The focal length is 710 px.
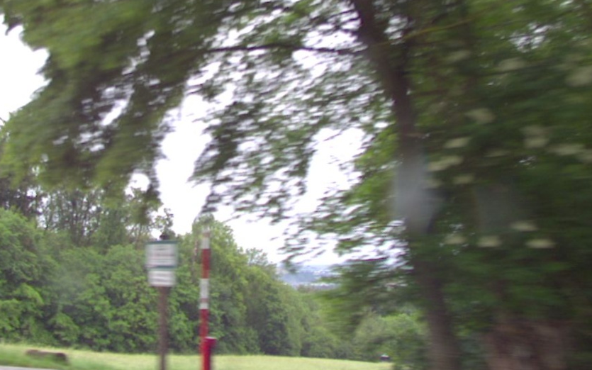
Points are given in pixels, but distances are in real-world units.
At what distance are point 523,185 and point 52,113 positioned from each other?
230 inches

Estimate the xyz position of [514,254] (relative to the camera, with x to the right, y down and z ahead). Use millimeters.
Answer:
(2392, 789, 8654)

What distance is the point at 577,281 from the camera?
918 centimetres

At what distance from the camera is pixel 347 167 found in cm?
1666

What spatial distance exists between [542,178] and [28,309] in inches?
2629

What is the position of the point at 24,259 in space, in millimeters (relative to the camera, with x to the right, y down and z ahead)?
(-28959, 7556, 71911)

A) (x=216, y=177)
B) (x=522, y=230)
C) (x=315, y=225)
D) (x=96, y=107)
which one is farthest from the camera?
(x=315, y=225)

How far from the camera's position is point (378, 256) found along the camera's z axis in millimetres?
18231

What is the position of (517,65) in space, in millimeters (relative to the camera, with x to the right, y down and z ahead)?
(2363, -1263, 8682)

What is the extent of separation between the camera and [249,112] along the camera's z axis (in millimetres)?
10765

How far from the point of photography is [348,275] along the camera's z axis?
15695mm

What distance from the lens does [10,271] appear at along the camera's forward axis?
226ft

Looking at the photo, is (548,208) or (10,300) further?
(10,300)

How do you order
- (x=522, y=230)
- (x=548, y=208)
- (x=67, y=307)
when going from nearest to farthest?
(x=522, y=230), (x=548, y=208), (x=67, y=307)

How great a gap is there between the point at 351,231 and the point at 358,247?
2.12 feet

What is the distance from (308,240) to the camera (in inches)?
565

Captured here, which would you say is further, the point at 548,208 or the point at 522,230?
the point at 548,208

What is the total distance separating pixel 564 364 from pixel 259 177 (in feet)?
20.9

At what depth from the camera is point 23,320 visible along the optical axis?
227 feet

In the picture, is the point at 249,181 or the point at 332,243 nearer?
the point at 249,181

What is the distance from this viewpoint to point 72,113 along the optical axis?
7.49m

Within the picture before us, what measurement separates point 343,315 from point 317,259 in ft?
6.82

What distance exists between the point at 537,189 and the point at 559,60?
1447mm
